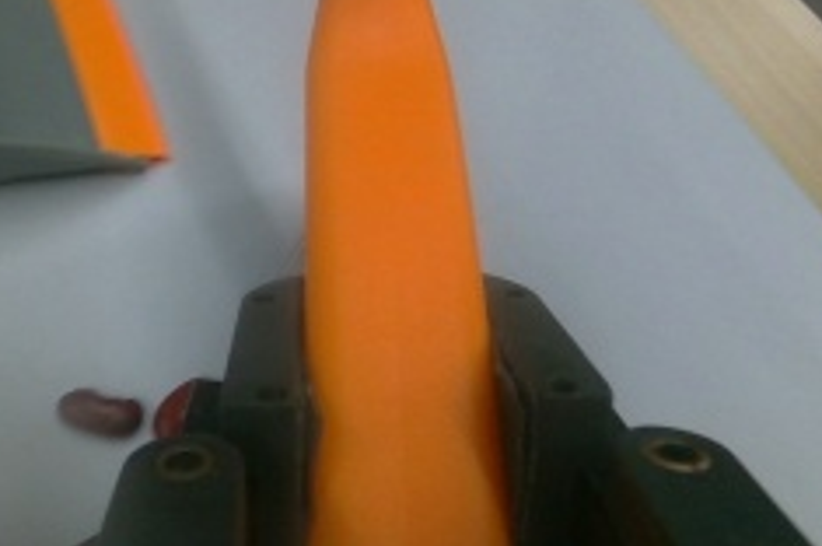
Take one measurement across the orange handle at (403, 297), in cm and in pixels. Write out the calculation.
Real size ≈ 1.9 cm
Edges: (310, 301), (481, 294)
Size in pixels = √((481 - 310)² + (301 - 294)²) = 171 px
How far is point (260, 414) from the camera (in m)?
0.074
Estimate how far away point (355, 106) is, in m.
0.087
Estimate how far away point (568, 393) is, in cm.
7.5
